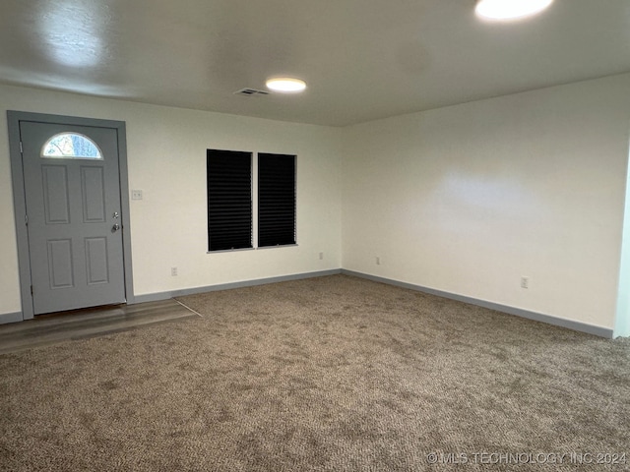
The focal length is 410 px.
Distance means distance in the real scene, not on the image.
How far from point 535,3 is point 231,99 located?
3325mm

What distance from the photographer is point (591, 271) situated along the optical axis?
3.98 meters

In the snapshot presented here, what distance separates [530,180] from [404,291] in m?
2.18

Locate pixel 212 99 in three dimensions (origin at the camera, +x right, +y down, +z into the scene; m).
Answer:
(-1.20, -1.59, 4.76)

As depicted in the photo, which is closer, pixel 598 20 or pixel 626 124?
pixel 598 20

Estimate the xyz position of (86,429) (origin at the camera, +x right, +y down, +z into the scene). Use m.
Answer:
(-1.35, 1.14, 2.39)

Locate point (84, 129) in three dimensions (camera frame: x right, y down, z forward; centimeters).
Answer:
(-265, -123, 467)

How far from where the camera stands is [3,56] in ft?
10.6

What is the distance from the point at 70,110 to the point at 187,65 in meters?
2.00

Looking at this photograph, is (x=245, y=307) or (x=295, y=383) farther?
(x=245, y=307)

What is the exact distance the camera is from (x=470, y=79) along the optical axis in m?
3.88

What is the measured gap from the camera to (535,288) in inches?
174

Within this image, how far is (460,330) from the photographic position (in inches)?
161

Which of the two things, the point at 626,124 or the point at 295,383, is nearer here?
the point at 295,383

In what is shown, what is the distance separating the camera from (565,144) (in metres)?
4.09

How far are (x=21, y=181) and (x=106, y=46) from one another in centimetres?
224

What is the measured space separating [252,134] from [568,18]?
4206 millimetres

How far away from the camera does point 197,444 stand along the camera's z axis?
224 centimetres

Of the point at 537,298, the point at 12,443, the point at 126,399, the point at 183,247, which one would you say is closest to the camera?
the point at 12,443

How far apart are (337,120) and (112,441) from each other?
5014 mm

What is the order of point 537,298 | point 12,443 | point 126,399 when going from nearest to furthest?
point 12,443
point 126,399
point 537,298

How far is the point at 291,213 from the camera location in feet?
21.3

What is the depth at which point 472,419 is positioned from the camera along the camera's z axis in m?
2.50
